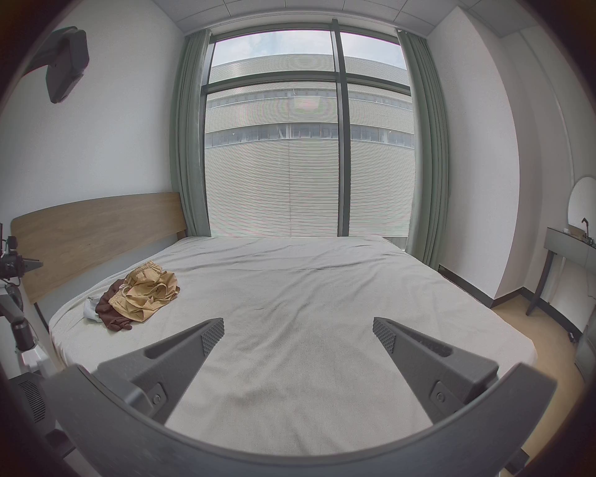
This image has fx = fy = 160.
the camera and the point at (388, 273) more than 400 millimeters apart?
Yes
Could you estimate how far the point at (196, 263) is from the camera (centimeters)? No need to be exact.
87 centimeters
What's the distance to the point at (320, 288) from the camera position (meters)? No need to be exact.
0.66 meters
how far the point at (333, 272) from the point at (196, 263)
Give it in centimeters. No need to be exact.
80 centimeters
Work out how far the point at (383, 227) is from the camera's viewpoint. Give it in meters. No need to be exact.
1.50 meters
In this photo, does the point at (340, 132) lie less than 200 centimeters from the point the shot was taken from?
Yes
